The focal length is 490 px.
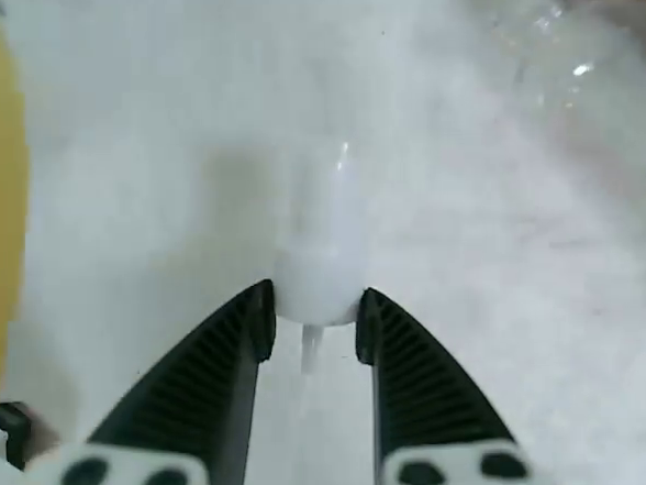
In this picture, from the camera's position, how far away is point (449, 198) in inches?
7.21

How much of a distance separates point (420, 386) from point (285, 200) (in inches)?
4.17

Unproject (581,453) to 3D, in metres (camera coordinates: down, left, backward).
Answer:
(0.080, -0.098, -0.184)

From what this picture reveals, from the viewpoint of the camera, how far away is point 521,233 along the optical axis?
7.13 inches

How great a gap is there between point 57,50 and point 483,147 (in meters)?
0.165

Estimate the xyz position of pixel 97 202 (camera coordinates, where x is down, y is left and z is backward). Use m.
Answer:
(-0.015, 0.088, -0.196)

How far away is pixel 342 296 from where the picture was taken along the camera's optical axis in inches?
5.63

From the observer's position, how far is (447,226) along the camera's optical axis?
7.24 inches

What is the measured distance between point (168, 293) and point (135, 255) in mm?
19

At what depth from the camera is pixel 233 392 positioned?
9.9 cm

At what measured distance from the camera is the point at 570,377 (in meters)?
0.182

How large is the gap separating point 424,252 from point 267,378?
7.8cm

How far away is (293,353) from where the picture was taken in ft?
0.630

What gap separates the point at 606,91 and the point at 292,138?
0.111m

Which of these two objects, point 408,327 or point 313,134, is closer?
point 408,327

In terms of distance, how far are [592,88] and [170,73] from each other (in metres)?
0.152

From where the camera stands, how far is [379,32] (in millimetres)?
181

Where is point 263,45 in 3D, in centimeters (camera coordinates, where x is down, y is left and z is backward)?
(-7.2, 2.2, -18.5)

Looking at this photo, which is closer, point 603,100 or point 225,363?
point 225,363

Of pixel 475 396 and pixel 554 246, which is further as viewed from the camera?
pixel 554 246

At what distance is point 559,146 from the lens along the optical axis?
0.177m
